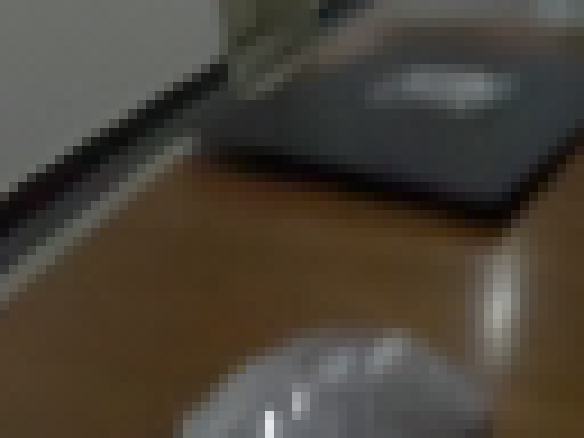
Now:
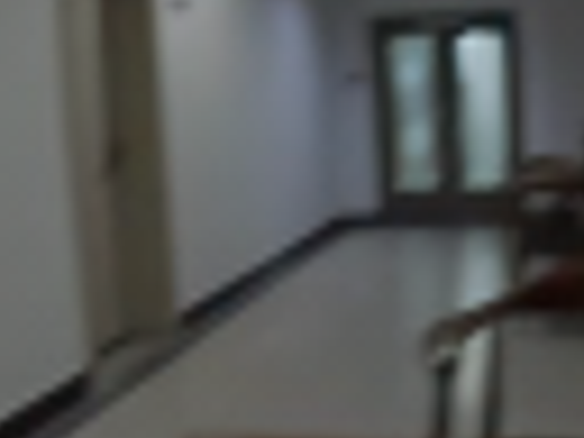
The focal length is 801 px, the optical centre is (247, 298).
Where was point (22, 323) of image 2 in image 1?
[156, 13]
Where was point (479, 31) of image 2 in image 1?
out of view
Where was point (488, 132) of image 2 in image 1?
out of view
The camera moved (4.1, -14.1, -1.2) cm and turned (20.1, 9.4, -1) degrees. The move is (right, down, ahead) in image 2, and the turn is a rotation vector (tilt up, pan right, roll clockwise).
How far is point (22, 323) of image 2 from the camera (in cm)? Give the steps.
Match in image 1: (156, 13)
Lens distortion: too large to triangulate
Estimated depth ≈ 285.6 cm
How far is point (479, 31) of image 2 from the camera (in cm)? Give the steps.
Match in image 1: out of view, so can't triangulate
Estimated depth ≈ 644.0 cm
